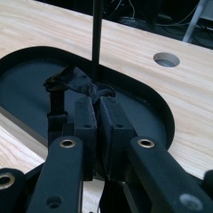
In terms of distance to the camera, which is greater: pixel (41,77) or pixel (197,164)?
Pixel (41,77)

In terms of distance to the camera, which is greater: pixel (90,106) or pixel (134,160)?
Pixel (90,106)

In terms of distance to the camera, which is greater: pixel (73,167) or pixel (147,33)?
Pixel (147,33)

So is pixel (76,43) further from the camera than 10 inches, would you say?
Yes

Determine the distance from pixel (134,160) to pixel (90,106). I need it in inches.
1.6 inches

